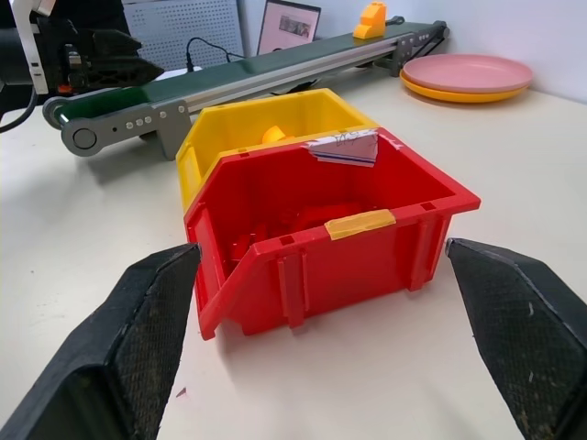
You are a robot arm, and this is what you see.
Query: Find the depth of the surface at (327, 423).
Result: 19.4 cm.
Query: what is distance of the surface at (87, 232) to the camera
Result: 34.5 cm.
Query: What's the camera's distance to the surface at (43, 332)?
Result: 25.5 cm.
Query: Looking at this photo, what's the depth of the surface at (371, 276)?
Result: 23.6 cm.
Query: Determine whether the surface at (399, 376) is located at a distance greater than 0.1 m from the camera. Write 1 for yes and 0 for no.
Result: 1
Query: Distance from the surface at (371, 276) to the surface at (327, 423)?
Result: 9.1 cm.
